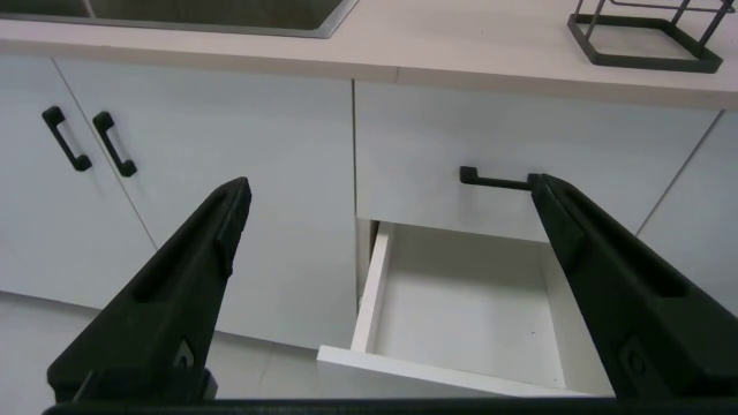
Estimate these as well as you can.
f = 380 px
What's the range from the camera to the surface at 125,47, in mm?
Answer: The surface at 125,47 sits about 426 mm away.
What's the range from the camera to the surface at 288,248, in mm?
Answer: The surface at 288,248 sits about 626 mm away.
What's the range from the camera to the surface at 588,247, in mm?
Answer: The surface at 588,247 sits about 102 mm away.
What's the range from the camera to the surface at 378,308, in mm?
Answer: The surface at 378,308 sits about 559 mm away.
